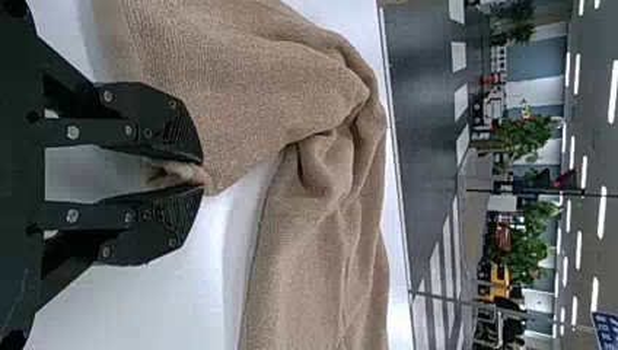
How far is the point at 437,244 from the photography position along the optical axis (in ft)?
15.852

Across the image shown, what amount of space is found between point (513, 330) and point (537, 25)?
10616mm

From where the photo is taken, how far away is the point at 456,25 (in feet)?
20.725

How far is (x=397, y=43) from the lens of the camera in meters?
3.146

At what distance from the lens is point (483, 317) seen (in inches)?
304.41

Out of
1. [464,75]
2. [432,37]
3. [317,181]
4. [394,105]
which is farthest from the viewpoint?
[464,75]

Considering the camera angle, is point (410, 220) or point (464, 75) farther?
point (464, 75)

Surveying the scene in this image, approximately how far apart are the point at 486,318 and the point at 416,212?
19.292ft

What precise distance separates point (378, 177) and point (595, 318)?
3403mm

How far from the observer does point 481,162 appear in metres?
8.655

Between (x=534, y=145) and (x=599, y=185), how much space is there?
1616 mm

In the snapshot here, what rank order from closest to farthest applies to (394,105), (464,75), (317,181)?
(317,181), (394,105), (464,75)

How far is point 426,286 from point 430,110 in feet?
7.876

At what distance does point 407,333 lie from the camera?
0.643 meters

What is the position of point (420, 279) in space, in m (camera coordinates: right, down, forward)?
(1.397, 1.324, 3.944)

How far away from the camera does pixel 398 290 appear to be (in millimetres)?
586

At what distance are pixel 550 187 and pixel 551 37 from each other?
9.105 metres

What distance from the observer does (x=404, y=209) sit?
132.42 inches

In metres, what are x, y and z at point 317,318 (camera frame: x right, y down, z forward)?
(0.008, 0.155, 0.337)

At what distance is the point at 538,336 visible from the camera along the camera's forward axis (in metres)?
8.276

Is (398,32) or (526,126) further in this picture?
(526,126)

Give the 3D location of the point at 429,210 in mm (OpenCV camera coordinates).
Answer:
(1660, 512, 4356)

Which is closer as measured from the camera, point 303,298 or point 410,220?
point 303,298
